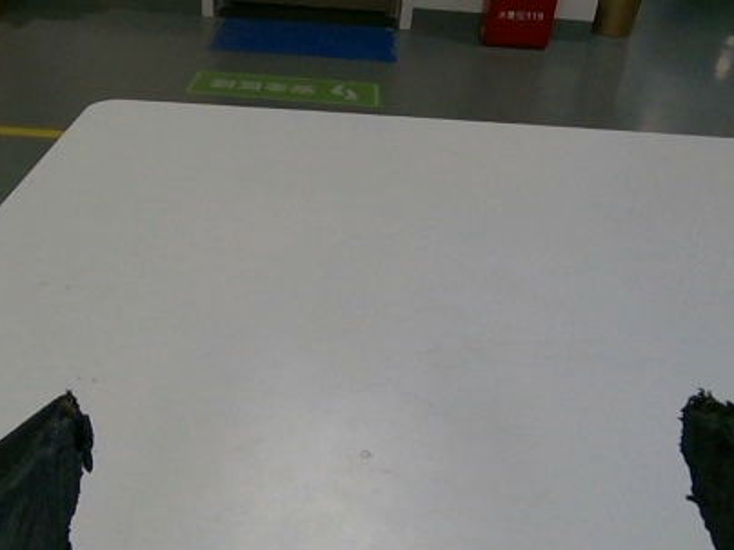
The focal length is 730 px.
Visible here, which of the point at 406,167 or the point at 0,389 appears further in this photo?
the point at 406,167

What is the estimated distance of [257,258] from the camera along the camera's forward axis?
47.3 centimetres

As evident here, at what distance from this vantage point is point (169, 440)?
1.058 ft

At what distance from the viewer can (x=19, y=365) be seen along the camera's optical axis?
359 mm

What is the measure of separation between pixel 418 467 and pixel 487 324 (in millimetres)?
130

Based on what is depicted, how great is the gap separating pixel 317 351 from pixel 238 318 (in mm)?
53

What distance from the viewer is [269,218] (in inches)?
20.62

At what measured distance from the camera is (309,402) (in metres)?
0.36

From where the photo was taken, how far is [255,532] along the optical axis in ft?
0.93

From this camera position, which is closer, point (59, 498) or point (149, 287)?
point (59, 498)

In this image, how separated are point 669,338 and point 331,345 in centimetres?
19.9

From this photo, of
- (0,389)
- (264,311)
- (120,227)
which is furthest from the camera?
(120,227)

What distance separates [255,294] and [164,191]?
16.2 cm

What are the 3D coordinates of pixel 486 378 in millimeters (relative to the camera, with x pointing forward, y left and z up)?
(385, -62, -54)

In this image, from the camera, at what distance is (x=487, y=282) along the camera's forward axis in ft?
1.55

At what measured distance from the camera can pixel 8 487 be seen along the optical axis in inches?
2.98

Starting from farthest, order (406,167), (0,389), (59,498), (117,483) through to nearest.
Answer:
(406,167) > (0,389) > (117,483) > (59,498)

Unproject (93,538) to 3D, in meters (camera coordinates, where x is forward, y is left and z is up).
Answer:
(0.272, 0.106, -0.102)

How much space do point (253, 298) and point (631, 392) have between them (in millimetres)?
215

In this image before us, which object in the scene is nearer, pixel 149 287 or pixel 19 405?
pixel 19 405

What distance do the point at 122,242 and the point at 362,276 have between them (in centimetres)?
16.3

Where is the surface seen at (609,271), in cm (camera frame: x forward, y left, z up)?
(49.9, -16.2, 0.2)

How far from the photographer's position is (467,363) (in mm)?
395
